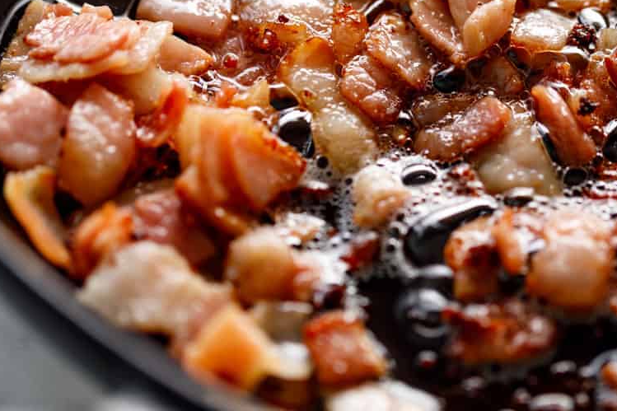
Operator: What is the distance between the camera and the chopped bacon piece seen at <151, 291>? [millimetres] A rough figure will do. Number only.
Robot: 234
Operator: What's the actual width across the chopped bacon piece seen at <151, 291>? [millimetres] A rough figure will do. Number only.
Robot: 13
